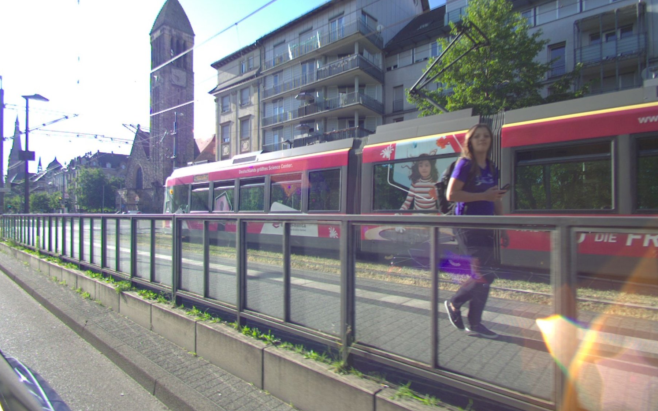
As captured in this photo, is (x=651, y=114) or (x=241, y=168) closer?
(x=651, y=114)

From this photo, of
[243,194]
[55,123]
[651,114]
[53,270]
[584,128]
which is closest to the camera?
[651,114]

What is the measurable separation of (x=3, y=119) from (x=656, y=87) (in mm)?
27374

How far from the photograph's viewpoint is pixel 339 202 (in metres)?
10.0

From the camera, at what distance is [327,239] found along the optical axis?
33.3 feet

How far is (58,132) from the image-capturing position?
21243 millimetres

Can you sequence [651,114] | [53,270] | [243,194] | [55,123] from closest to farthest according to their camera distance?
[651,114] < [53,270] < [243,194] < [55,123]

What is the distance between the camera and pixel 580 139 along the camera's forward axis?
6.27 m

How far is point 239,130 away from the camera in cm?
4029

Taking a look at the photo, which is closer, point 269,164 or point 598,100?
point 598,100

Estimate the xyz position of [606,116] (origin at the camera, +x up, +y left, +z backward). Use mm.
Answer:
(1443, -4625, -6109)

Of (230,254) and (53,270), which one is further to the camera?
(230,254)

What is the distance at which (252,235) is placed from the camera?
40.6ft

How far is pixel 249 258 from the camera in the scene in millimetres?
10199

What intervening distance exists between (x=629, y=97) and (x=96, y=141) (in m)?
26.9

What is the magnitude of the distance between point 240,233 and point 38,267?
19.6ft

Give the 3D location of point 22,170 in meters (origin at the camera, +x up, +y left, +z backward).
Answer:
(1.01, 9.09, -10.79)

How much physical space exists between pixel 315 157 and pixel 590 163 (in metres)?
6.56

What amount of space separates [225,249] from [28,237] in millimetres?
5519

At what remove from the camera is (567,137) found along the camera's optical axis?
6.44 meters

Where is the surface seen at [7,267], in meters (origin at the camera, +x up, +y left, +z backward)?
(-1.43, 7.64, -8.64)

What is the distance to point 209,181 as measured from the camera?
47.7 feet

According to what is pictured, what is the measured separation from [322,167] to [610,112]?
21.5 feet
